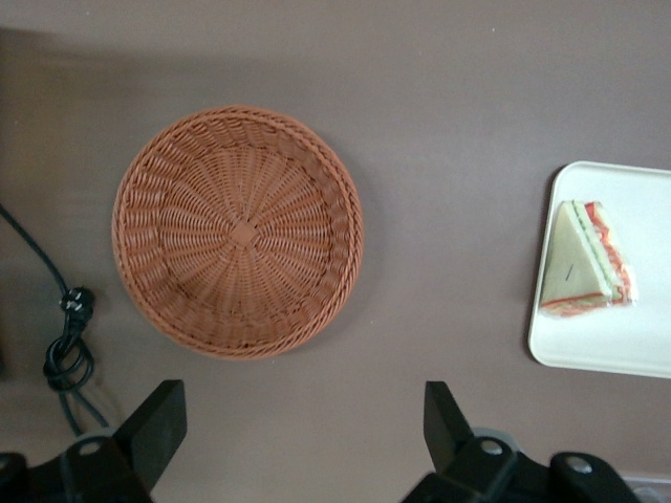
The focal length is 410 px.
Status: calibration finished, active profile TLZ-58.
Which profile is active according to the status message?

TLZ-58

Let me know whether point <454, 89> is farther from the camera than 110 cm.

Nope.

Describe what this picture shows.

A round reddish-brown wicker basket sits on a grey surface between a black cable on the left and a white tray holding a sandwich-like wedge on the right, with two black gripper fingers at the bottom.

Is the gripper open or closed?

The gripper is open, with its two black fingers apart.

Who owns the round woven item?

I can't tell who owns it from the photo.

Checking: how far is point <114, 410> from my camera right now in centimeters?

Approx. 54.9 cm.

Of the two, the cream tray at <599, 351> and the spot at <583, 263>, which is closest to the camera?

The spot at <583, 263>.

